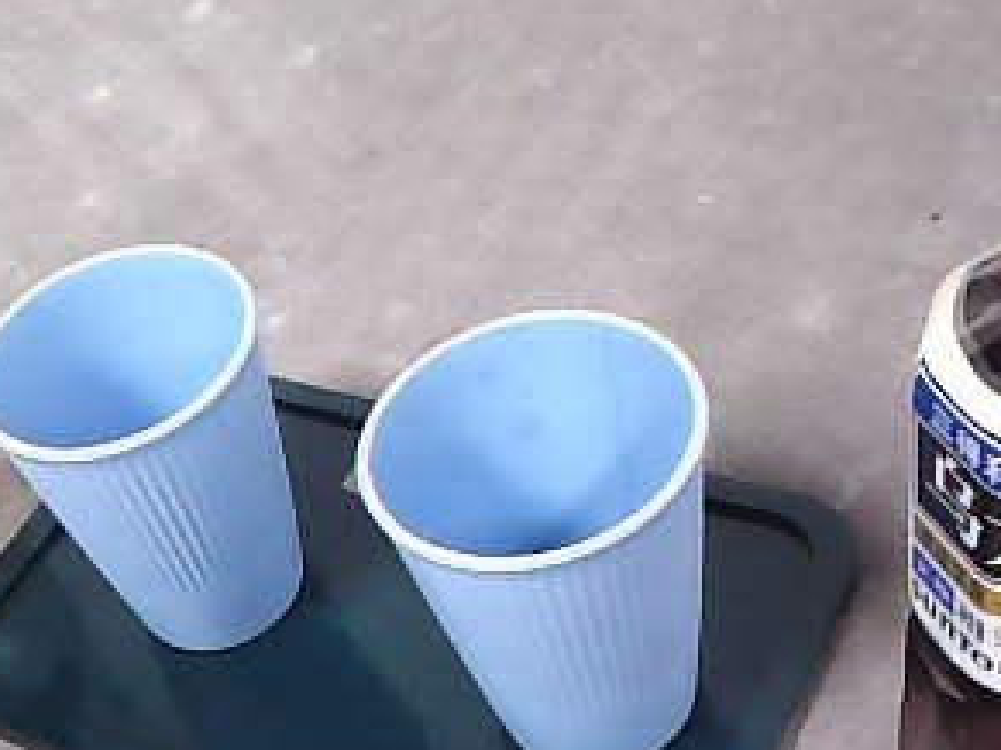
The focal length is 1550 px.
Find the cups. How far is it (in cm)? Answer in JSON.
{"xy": [142, 445], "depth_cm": 40.8}
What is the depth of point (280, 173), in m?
0.642
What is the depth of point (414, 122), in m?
0.640
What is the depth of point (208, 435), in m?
0.418
